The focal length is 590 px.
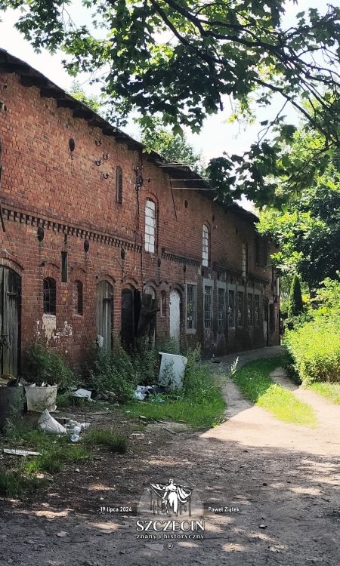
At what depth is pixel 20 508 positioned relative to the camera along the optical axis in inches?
217

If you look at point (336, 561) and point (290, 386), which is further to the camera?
point (290, 386)

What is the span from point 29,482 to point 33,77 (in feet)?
27.5

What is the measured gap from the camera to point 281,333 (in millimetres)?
39906

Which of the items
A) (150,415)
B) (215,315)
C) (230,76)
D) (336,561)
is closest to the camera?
(336,561)

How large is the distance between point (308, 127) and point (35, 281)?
6499mm

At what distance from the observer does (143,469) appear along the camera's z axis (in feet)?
23.6

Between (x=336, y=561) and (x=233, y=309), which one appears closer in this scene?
(x=336, y=561)

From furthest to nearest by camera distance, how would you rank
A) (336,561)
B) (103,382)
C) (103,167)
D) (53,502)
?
(103,167) > (103,382) > (53,502) > (336,561)

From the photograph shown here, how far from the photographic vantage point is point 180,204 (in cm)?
2084

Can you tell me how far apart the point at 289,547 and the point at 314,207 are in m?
19.9

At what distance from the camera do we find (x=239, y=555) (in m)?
4.54

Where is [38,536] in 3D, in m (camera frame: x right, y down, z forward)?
(-1.06, 2.05, 4.82)

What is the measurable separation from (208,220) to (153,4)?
17010mm

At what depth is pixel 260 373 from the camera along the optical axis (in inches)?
750

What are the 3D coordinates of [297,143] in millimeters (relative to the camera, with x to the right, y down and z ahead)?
(5554, -6114, 25953)

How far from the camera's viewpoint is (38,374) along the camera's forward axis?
1186 centimetres

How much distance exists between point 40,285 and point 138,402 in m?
3.18

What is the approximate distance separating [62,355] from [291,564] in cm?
941

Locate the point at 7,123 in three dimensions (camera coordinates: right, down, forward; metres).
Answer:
(-3.17, -3.11, 11.58)

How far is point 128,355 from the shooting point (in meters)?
15.5

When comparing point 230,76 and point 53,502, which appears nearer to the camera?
point 53,502

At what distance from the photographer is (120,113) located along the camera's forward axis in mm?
10039
